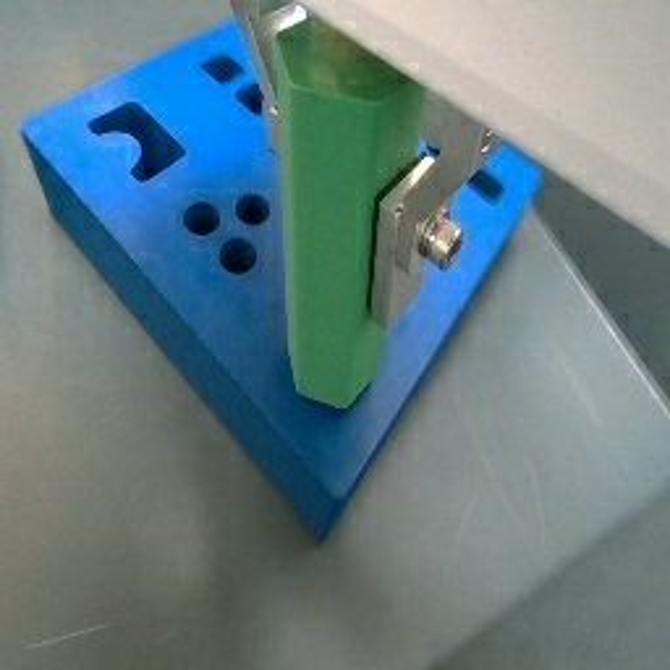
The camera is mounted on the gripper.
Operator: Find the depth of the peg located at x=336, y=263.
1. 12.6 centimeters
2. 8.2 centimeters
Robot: 1
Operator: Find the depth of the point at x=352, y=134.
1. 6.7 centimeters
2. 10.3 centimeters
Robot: 2
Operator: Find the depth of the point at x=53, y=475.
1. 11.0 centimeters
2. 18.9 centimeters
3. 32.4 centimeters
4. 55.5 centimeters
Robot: 2
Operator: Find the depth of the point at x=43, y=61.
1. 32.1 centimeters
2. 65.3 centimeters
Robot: 1
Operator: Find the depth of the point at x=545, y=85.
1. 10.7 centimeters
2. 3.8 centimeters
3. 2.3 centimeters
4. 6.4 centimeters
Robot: 4
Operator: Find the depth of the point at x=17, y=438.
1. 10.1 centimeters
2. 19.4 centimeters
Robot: 2
